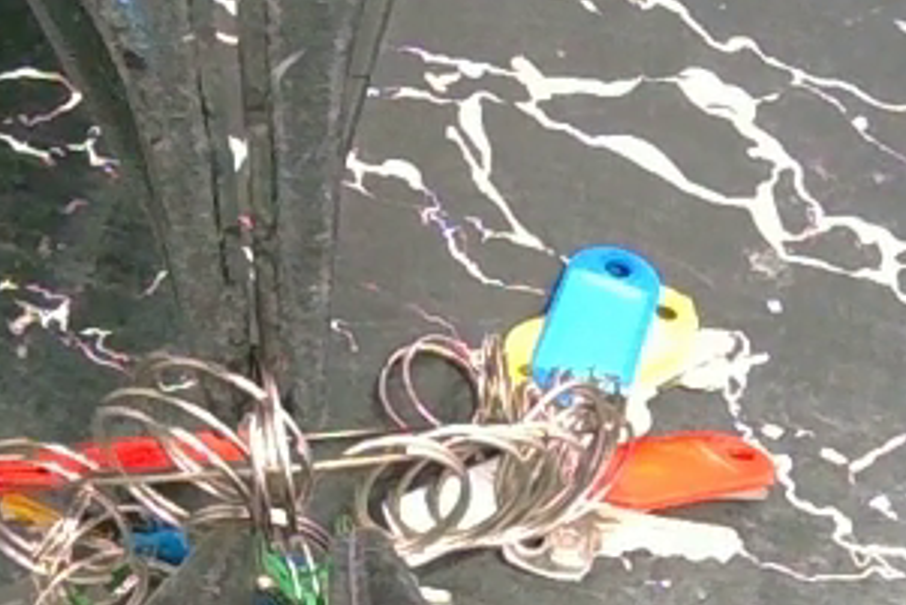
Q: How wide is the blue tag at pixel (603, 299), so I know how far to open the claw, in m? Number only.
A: 0.02
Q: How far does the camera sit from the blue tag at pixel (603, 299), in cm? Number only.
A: 28
